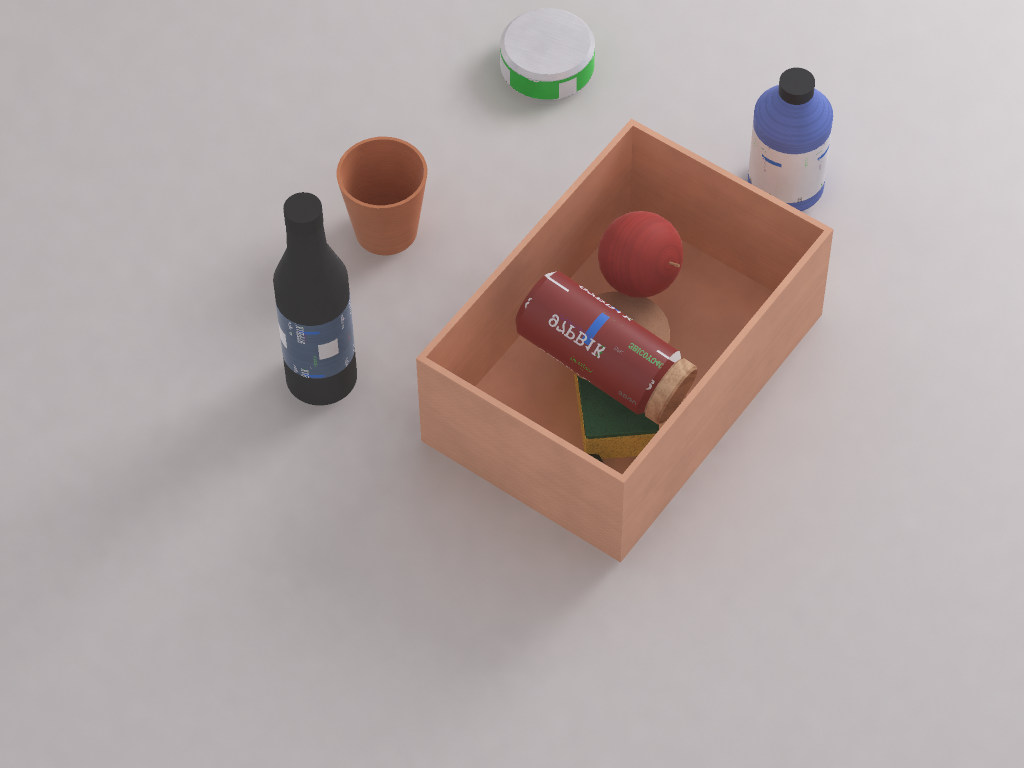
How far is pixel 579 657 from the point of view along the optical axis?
229.4 centimetres

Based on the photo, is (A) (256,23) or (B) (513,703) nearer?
(B) (513,703)

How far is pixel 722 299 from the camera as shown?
8.146ft

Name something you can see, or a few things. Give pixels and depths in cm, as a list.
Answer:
- bottle (791, 140): 245.7 cm
- cup (383, 192): 252.9 cm

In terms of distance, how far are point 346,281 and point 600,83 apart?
408 mm

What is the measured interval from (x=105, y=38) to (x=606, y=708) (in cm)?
81.8

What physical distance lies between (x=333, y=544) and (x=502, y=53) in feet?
1.670

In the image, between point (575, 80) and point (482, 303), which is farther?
point (575, 80)

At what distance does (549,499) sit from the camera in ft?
7.678

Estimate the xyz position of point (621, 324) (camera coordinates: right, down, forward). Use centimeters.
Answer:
(8.8, -4.8, 233.3)

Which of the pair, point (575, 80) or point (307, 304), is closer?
point (307, 304)

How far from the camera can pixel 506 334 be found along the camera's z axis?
2435 millimetres

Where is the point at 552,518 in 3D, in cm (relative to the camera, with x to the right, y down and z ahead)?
(3.3, 10.9, 236.1)

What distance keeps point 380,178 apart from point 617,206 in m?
0.206

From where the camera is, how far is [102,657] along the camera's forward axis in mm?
2298

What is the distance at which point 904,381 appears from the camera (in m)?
2.438

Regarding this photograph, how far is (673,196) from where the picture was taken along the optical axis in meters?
2.478

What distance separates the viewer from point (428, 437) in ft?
7.861
